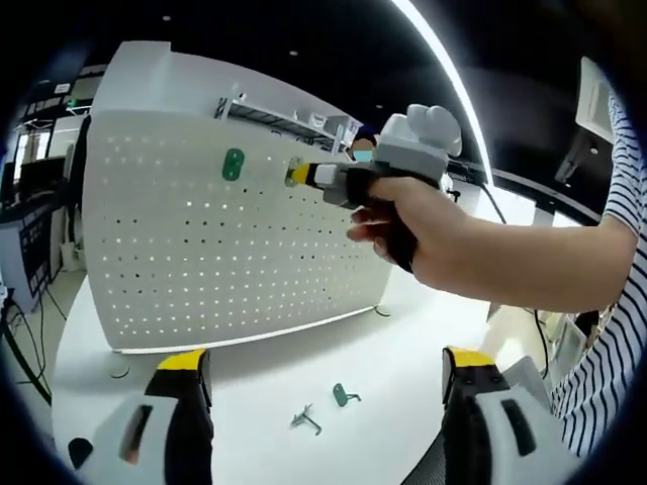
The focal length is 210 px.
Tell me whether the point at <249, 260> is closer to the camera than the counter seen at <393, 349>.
yes
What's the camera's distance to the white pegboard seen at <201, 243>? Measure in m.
0.263 m.
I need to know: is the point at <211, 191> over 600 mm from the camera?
no
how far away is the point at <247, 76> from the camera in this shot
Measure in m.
Roughly 1.947 m from the viewpoint.
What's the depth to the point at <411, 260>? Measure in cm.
The point at <411, 260> sits about 17.2 cm away.
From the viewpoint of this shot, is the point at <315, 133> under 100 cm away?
no
